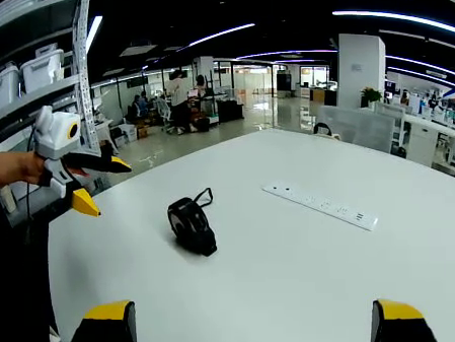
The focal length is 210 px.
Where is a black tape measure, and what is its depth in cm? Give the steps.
Position in the image: (188, 223)
Edge pixels: (189, 198), (193, 252)
Size in pixels = √((193 − 189)² + (252 − 198)²) = 54 px
Actual size ≈ 9.6 cm
Depth = focal length × actual size ÷ size in pixels = 210 × 9.6 ÷ 54 = 37.3 cm
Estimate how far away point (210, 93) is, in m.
4.81
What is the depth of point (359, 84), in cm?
419.5
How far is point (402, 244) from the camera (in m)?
0.35
